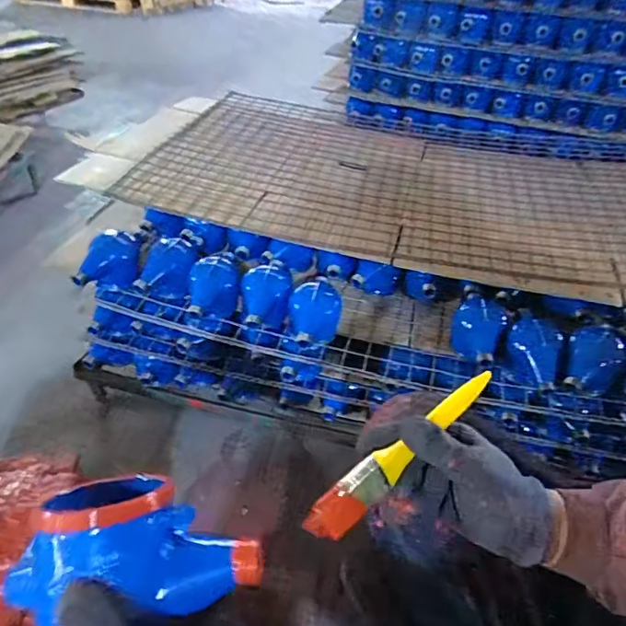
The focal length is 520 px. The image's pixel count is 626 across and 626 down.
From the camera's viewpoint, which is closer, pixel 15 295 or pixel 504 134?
pixel 15 295

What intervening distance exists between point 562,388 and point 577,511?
0.446 m

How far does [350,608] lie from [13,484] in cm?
52.6

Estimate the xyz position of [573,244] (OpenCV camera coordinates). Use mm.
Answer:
(494, -130, 992)

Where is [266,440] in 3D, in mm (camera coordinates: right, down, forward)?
(-93, 255, 1048)

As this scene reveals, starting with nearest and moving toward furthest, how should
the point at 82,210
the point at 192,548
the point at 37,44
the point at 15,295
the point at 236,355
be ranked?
1. the point at 192,548
2. the point at 236,355
3. the point at 15,295
4. the point at 82,210
5. the point at 37,44

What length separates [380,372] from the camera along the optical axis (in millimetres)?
858

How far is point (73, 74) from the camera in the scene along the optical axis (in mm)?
2005

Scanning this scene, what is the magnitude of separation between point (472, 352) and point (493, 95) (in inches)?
37.94

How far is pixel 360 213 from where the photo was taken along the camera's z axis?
1039 millimetres

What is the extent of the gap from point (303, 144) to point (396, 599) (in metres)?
0.998

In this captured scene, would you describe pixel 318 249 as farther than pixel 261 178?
No

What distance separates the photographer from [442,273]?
91.4 cm

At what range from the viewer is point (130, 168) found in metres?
1.042

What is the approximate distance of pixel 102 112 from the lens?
2171mm

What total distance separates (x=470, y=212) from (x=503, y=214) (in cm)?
6.5

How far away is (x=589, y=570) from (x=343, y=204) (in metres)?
0.794

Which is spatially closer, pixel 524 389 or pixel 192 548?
pixel 192 548

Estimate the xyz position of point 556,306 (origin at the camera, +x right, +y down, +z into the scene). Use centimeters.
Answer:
(41.9, -1.2, 90.1)

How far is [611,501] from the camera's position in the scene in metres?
0.388

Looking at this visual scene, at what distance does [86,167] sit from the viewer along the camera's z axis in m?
1.057

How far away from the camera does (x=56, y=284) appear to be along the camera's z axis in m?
1.278

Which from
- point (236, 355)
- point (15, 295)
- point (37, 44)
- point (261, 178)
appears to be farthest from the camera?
point (37, 44)
